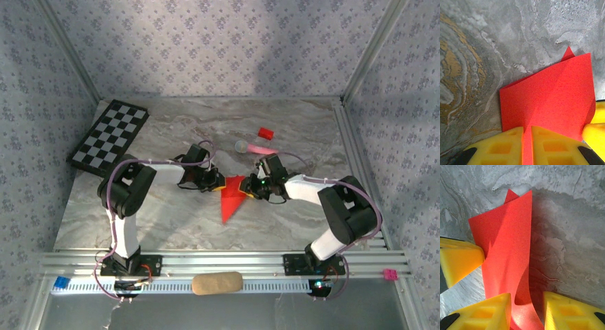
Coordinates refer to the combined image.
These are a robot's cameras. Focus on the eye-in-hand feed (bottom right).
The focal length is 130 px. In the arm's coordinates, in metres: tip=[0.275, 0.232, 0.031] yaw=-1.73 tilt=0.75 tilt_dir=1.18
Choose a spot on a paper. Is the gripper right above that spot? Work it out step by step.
Paper: at (507, 244)
Spot straight below the gripper: (540, 288)
Gap right in the image ≈ -0.032 m
Gap up in the image ≈ 0.032 m
Image right, in the arm's axes = (cos(yaw), sin(yaw)) = (cos(-1.73), sin(-1.73)) = (-0.159, -0.987)
Image up, in the arm's axes = (-sin(yaw), cos(yaw)) = (0.987, -0.159)
Move = gap right · image right + gap up · image up = -0.032 · (-0.159, -0.987) + 0.032 · (0.987, -0.159) = (0.037, 0.026) m
Goal = tip + move = (0.275, 0.232) + (0.037, 0.026) = (0.312, 0.258) m
Distance to move = √(0.037² + 0.026²) = 0.045 m
Lined up (within 0.02 m)? 0.045 ≥ 0.02, so no
